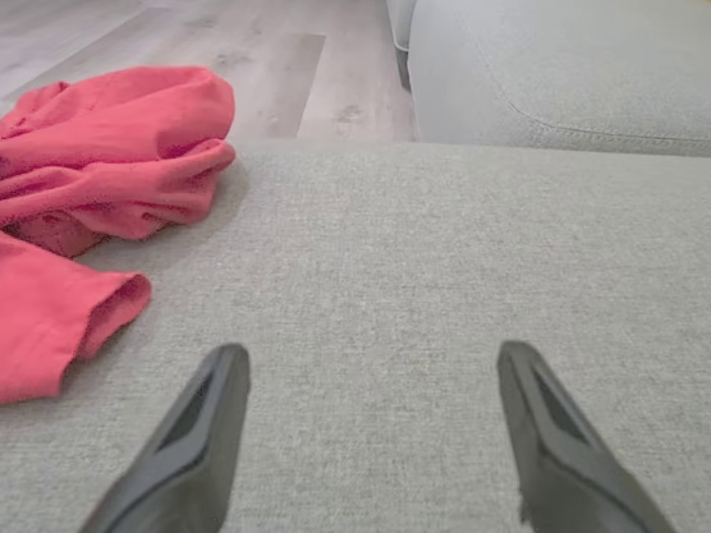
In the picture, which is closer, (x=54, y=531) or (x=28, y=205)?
(x=54, y=531)

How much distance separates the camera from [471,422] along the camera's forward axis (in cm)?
19.0

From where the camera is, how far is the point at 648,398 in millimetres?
200

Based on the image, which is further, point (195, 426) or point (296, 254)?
point (296, 254)

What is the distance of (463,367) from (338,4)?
2.905 metres

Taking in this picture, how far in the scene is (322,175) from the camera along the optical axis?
348 mm

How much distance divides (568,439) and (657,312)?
0.593 ft

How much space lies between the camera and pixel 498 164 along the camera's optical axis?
1.248 ft

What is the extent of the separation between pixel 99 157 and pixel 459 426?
0.592 ft

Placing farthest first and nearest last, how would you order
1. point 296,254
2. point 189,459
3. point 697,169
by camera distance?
point 697,169 → point 296,254 → point 189,459

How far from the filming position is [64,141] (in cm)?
25.7

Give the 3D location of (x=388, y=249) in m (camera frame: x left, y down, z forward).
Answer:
(-0.014, -0.007, 0.273)

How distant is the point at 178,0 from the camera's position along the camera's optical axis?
272.7 cm

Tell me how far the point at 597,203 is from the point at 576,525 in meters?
0.276

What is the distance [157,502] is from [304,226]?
0.729ft

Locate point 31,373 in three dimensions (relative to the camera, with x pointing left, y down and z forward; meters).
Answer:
(0.098, 0.032, 0.188)

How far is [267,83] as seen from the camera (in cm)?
178.3

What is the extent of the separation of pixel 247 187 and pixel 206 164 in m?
0.045

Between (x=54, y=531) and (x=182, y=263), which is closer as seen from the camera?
(x=54, y=531)

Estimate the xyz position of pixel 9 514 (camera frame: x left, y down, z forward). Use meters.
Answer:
(0.091, 0.065, 0.160)

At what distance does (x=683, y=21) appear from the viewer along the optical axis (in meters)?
0.892

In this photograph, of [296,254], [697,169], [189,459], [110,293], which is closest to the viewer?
[189,459]

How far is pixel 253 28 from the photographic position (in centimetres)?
235.4
